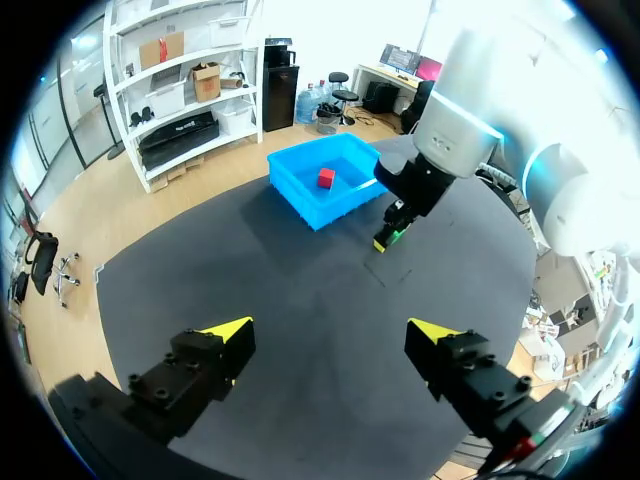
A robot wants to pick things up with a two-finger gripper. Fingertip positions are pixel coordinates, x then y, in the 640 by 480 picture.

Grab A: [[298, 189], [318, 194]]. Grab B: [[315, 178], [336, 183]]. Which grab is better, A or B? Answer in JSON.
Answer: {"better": "B", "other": "misses"}

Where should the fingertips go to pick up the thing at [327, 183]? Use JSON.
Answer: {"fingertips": [[312, 180], [336, 184]]}

